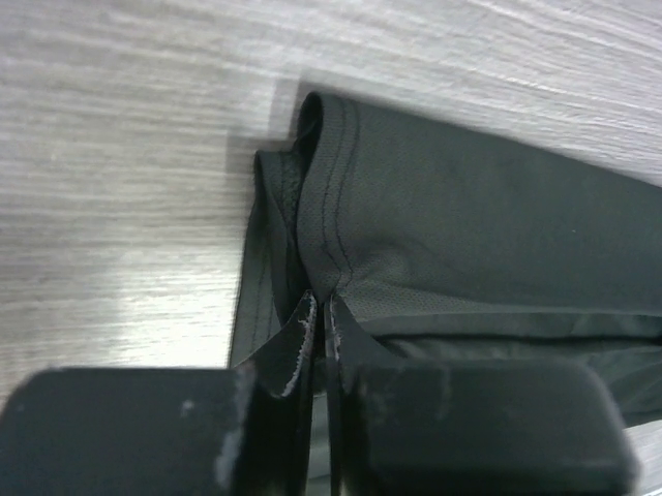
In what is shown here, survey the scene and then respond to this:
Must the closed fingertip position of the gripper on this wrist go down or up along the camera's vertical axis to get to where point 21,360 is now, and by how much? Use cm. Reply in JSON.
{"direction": "down", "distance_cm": 2.4}

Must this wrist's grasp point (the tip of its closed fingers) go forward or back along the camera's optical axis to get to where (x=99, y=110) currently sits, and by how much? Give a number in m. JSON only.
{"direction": "back", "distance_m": 0.022}

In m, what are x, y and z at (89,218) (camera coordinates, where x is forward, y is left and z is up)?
(0.140, 0.084, 0.011)

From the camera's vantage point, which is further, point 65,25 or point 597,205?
point 597,205

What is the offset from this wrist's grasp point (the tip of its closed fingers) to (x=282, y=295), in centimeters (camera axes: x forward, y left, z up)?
(2.4, 1.8, -0.1)

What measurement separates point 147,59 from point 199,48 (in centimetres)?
1.6

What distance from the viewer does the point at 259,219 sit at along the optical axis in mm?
163

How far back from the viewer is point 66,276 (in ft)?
0.480

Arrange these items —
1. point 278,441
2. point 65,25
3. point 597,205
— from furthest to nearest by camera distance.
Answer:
point 597,205, point 65,25, point 278,441

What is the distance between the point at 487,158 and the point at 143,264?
0.518ft

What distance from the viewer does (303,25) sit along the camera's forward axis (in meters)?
0.138

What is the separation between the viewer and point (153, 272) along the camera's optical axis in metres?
0.158

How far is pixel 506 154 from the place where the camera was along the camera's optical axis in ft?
0.639

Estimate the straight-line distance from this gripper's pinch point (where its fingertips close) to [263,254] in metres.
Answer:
0.036

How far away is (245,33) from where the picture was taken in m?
0.132

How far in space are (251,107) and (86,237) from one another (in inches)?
2.93

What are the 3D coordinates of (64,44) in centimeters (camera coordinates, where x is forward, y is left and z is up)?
(11.7, 7.8, 6.0)

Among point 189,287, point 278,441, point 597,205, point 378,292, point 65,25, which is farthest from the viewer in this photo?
point 597,205

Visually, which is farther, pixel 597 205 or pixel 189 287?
pixel 597 205

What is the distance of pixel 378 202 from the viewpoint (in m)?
0.176

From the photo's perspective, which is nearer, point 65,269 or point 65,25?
point 65,25

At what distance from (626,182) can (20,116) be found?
292 mm

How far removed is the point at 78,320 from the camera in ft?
0.510

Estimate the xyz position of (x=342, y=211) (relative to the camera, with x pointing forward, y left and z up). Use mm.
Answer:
(171, -5, 16)

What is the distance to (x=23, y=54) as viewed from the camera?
11.4 cm

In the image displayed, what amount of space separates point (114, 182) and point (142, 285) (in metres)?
0.042

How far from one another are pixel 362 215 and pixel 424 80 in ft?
0.198
